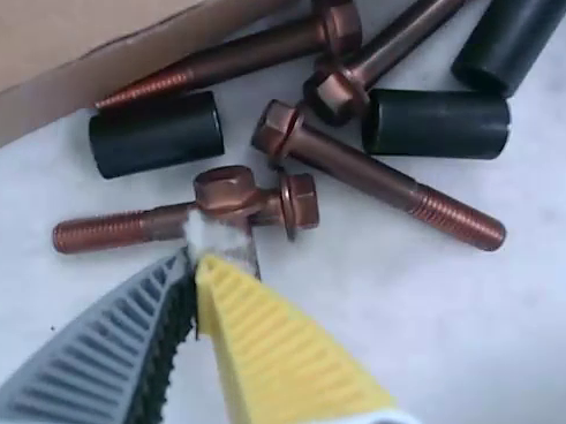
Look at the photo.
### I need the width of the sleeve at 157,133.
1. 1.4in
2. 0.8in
2

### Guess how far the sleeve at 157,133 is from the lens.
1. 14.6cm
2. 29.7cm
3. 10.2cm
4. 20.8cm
1

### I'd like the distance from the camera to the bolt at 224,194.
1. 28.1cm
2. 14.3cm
2

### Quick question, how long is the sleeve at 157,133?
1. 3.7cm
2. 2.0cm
1

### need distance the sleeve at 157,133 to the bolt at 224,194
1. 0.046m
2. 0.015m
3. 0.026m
3

